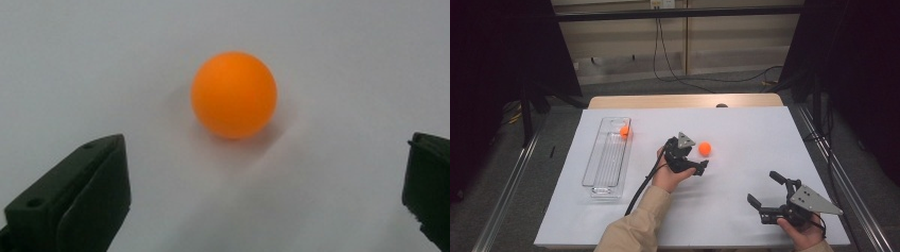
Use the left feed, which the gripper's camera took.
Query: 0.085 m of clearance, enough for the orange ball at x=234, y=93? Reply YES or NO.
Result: YES
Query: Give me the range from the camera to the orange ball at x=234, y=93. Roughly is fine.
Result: around 14 cm
